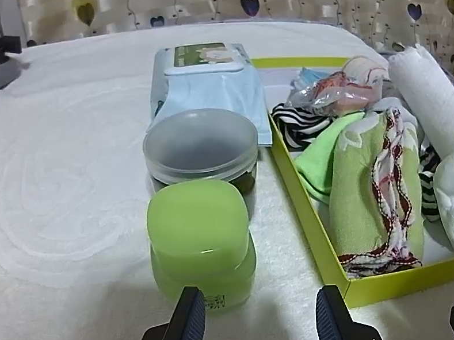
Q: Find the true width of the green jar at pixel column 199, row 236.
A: ~0.046 meters
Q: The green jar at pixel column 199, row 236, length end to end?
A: ~0.066 meters
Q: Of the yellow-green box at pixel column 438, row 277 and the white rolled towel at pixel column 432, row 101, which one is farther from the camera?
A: The white rolled towel
